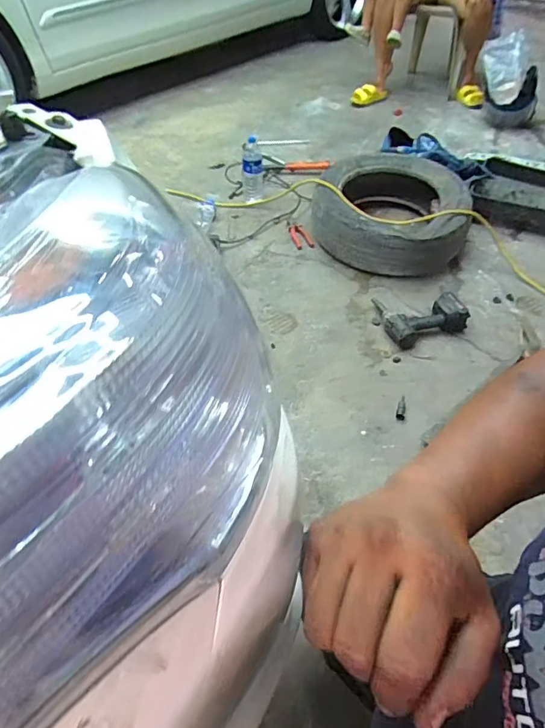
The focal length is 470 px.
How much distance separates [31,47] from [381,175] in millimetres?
1613

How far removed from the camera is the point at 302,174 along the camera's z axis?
1.93 metres

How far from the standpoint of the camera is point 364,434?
1.13m

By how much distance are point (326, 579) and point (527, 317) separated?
1.45 m

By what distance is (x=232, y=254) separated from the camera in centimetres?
155.9

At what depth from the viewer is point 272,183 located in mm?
1823

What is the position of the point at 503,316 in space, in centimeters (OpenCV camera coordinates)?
(70.9, -14.7, 143.3)

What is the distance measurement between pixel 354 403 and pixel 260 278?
20.67 inches

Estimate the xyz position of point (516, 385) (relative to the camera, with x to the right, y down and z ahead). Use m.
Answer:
(0.205, 0.018, 0.391)

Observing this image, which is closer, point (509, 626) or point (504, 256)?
point (509, 626)

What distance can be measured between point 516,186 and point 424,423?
3.918 feet

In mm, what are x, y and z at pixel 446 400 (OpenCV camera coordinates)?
(442, 93, 1185)

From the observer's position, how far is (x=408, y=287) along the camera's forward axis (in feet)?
4.80

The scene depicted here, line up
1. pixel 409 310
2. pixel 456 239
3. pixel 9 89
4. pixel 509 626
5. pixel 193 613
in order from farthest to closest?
pixel 9 89 → pixel 456 239 → pixel 409 310 → pixel 509 626 → pixel 193 613

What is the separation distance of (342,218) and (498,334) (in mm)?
590

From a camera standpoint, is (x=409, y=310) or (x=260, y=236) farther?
(x=260, y=236)

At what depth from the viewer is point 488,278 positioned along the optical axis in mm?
1540

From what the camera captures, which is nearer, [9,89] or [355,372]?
[355,372]

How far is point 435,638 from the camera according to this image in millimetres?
216

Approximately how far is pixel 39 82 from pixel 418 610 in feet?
8.46

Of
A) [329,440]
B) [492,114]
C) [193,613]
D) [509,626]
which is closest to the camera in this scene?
[193,613]

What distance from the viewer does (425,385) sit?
1.22 m

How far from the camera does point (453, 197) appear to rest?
1.63m
